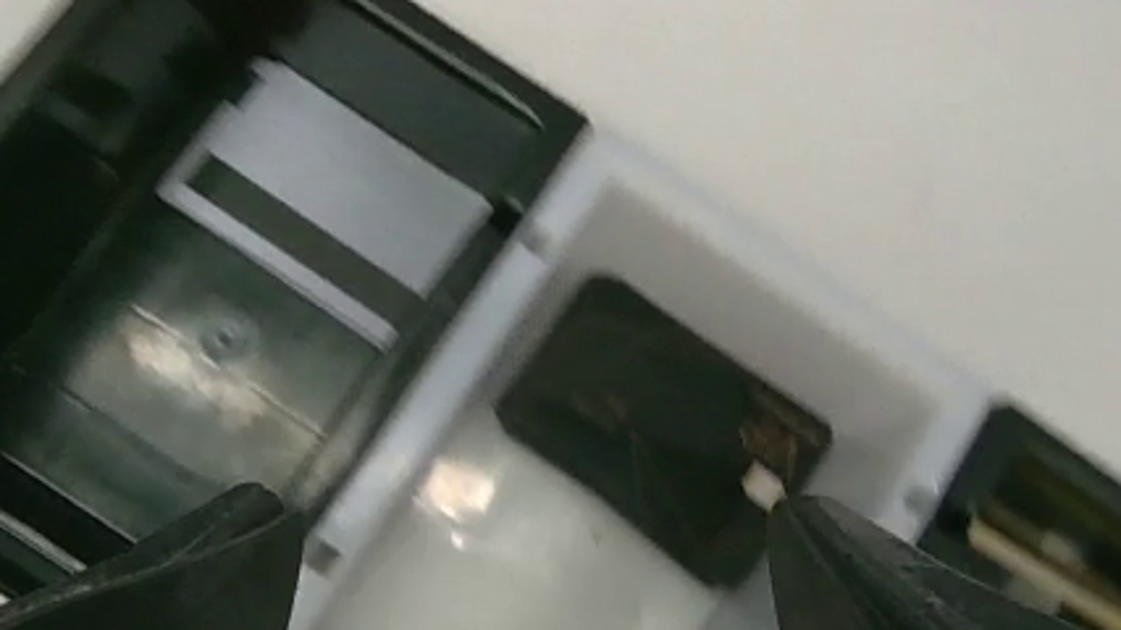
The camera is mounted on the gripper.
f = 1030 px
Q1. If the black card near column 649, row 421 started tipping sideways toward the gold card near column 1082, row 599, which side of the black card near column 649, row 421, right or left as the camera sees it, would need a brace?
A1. Right

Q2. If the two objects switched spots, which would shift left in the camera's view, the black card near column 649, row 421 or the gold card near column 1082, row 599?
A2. The gold card

